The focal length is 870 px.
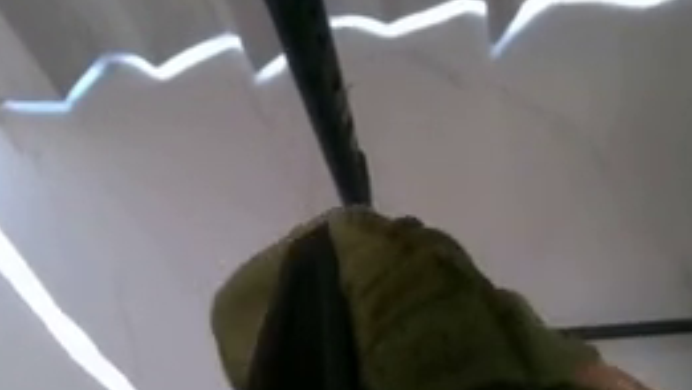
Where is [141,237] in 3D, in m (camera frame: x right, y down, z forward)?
(-0.336, 0.070, 1.394)

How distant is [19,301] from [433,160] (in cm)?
70.6

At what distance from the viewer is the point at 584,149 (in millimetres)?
1341

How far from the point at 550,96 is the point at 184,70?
2.096ft

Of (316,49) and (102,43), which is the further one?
(102,43)

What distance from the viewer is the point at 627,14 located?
146.1 cm

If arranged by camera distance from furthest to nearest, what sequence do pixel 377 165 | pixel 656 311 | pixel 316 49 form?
pixel 377 165
pixel 656 311
pixel 316 49

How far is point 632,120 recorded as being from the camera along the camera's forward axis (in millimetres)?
1354

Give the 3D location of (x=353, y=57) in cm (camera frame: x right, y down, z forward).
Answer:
(1.0, -23.6, 152.6)

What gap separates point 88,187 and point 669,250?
0.926 metres

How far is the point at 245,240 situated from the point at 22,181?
454 millimetres

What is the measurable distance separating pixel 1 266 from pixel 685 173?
3.554 ft

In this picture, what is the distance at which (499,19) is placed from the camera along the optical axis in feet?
4.818

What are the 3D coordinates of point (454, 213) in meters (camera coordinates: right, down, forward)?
(0.161, 0.030, 1.322)

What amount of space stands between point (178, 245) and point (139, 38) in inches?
16.05

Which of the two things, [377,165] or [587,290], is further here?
[377,165]

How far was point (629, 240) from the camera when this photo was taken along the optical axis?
49.15 inches

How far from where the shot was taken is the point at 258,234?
1.351 meters

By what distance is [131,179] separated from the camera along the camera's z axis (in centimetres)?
146.3

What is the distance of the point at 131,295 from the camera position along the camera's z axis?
1335 millimetres

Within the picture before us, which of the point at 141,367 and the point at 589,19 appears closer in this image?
the point at 141,367

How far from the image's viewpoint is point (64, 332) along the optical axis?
1.317 m

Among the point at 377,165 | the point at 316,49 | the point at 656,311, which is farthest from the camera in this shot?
the point at 377,165
